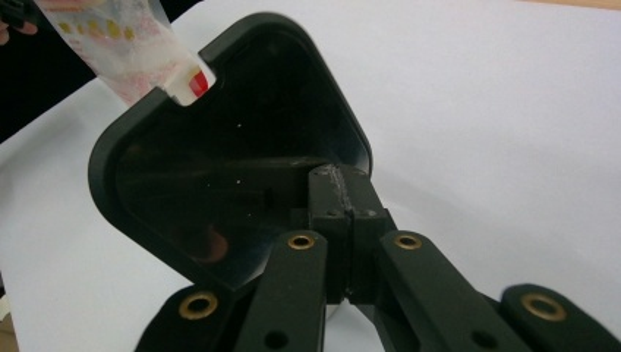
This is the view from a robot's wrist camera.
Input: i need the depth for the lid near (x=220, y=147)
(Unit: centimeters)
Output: Approximately 11.8 centimeters.
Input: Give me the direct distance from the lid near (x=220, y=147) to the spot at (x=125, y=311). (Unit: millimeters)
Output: I'd say 191 millimeters.
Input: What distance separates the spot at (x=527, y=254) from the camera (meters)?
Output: The depth is 0.174 meters.
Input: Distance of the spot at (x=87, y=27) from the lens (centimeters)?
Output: That's 24.7 centimeters.
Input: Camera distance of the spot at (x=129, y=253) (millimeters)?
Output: I'd say 266 millimeters.
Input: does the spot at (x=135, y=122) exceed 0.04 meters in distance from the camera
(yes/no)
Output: yes
